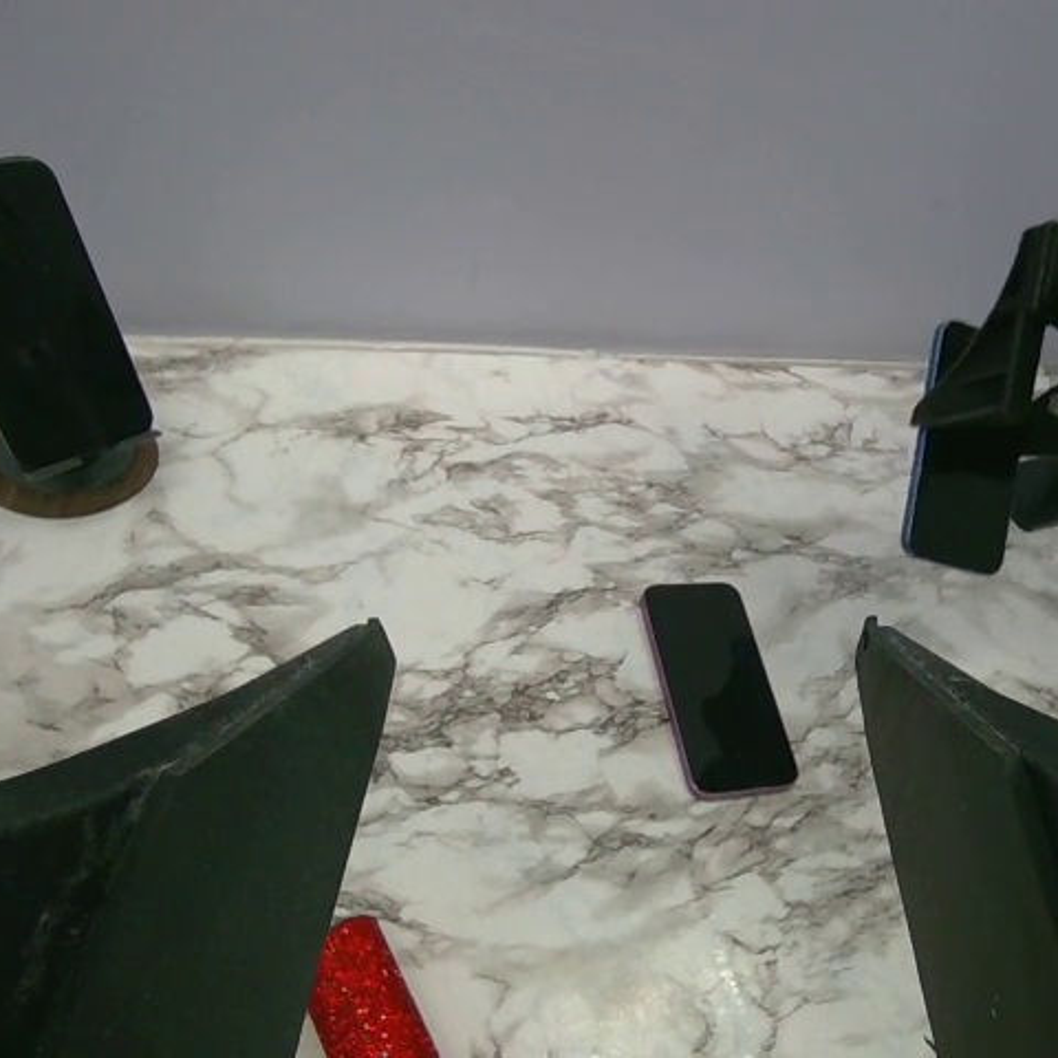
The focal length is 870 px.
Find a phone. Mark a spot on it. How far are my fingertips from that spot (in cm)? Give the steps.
Where the fingertips would meet: pixel (621, 648), depth: about 14.9 cm
Phone: pixel (728, 728), depth: about 52.4 cm
Forward = object depth - fingertip depth = 52.4 - 14.9 = 37.5 cm
Right of the fingertips: about 4.9 cm
Down from the fingertips: about 9.6 cm
Total distance = sqrt(forward^2 + right^2 + down^2) = sqrt(37.5^2 + 4.9^2 + 9.6^2) = 39.0 cm
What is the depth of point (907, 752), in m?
0.121
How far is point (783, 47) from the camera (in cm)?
57.8
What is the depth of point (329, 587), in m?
0.512
